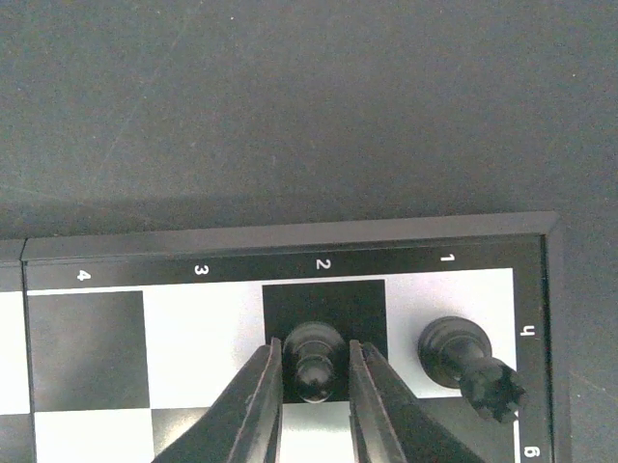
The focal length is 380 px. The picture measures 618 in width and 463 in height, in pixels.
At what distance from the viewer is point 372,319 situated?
9.7cm

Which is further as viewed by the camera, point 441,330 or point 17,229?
point 17,229

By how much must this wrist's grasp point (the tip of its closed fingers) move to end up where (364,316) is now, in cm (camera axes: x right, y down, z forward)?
(1.2, -1.2, 0.1)

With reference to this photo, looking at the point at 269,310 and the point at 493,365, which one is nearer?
the point at 493,365

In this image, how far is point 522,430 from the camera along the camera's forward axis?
0.316 feet

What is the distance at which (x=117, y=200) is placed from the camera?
0.11m

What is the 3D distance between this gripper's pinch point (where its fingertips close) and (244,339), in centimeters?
1.9

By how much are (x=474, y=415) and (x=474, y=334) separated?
24mm

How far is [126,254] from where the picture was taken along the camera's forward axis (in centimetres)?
9.8

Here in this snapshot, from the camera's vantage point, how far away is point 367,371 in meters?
0.08

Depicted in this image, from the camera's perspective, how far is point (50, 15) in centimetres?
11.3

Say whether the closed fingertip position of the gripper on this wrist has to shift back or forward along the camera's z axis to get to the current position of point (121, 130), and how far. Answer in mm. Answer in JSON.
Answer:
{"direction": "forward", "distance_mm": 18}

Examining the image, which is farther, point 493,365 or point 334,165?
point 334,165

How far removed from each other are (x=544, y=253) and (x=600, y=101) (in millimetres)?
52

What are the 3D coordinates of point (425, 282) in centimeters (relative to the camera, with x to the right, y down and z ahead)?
(3.1, 1.3, 9.6)

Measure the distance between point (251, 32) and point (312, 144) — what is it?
3.8cm

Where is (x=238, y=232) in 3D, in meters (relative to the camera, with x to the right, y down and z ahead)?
(-0.017, 0.000, 0.099)

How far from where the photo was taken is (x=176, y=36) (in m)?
0.11

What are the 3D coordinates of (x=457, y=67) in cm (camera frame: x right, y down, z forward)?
(4.5, -4.9, 11.0)

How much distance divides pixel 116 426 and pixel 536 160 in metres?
0.14

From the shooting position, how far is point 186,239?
99 mm

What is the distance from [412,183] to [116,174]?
8.9 cm

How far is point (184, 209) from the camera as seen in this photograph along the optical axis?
0.11 meters

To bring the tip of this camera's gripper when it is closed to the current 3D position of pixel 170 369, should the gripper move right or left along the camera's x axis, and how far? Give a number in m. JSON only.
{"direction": "left", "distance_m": 0.038}
